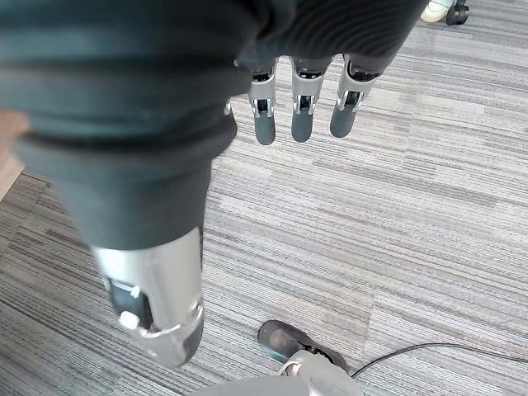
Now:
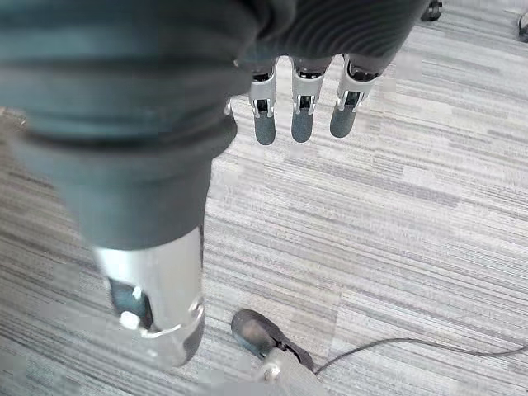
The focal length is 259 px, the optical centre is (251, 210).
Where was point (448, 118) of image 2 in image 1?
[481, 118]
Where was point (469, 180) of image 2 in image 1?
[507, 179]
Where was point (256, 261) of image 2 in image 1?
[286, 261]
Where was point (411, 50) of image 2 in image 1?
[437, 53]
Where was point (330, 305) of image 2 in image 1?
[362, 307]
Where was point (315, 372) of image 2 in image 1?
[350, 375]
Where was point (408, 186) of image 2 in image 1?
[442, 186]
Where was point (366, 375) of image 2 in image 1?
[403, 380]
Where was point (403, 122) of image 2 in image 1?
[434, 123]
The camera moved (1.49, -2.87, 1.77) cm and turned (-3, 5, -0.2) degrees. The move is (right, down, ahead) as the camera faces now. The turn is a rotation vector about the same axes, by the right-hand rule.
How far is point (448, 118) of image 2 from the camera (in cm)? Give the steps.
In image 1: (481, 118)
Lens distortion: small
With the camera's turn undone = (481, 118) rotated by (3, -5, 0.2) degrees = (448, 110)
Shift in y = 110 - 118 = -8 px, too small to triangulate
Depth by eye: about 65.5 cm
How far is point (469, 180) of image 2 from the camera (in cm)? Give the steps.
In image 1: (507, 179)
Lens distortion: small
With the camera's turn undone = (507, 179) rotated by (3, -5, 0.2) degrees = (467, 169)
Shift in y = 169 - 180 = -11 px
Pixels from centre = 169 - 210 = -41 px
Depth = (focal length * move down - pixels from centre * move ahead) / shift = (259 * (-2.87) - (-41) * 1.77) / (-11) = (-743.33 - (-72.57)) / (-11) = -670.76 / (-11) = 61.0 cm
